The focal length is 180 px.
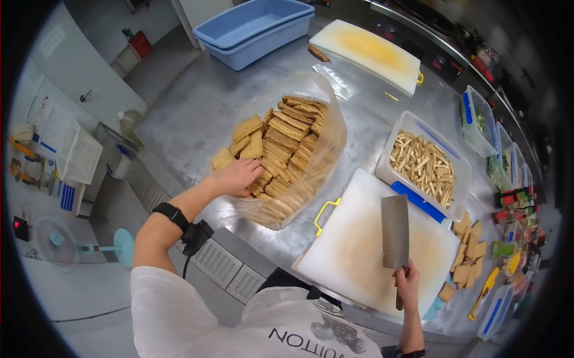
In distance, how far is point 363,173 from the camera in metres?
0.530

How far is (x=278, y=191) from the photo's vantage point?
18.57 inches

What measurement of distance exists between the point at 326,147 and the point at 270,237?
0.308m

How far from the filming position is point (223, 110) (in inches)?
24.74

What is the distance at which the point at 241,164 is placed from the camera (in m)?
0.432

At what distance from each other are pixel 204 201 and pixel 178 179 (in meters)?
0.323

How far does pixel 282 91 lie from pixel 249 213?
1.414 feet

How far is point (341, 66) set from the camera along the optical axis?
26.47 inches

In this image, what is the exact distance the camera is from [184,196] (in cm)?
30.7

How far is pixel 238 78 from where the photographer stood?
68.2 centimetres

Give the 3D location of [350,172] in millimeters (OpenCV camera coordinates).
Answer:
(197, 13, 542)

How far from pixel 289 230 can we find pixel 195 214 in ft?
0.905

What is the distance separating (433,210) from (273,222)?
467mm

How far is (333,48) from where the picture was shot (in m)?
0.711

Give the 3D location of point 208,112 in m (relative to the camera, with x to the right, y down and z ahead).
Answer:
(-0.294, -0.215, 0.632)

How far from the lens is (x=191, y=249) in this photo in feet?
0.875

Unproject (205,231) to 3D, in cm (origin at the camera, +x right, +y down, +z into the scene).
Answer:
(-15.2, 11.7, 30.7)

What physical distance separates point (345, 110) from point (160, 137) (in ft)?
2.423
